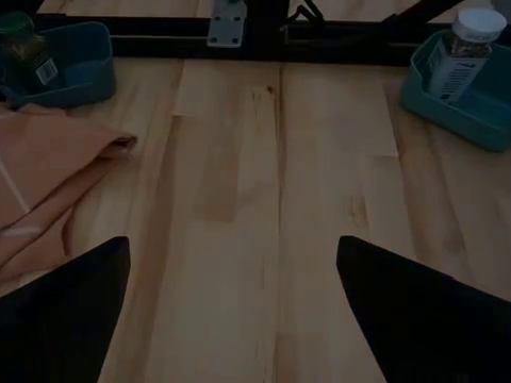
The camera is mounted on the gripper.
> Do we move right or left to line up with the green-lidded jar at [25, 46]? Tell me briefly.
Should be left.
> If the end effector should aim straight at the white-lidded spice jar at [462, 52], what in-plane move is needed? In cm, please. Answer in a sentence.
The offset is 26.8cm right and 7.4cm up.
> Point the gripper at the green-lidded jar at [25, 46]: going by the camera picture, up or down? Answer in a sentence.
Move the hand up.
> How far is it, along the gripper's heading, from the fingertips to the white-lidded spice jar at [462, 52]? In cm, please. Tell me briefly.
30.5cm or so.
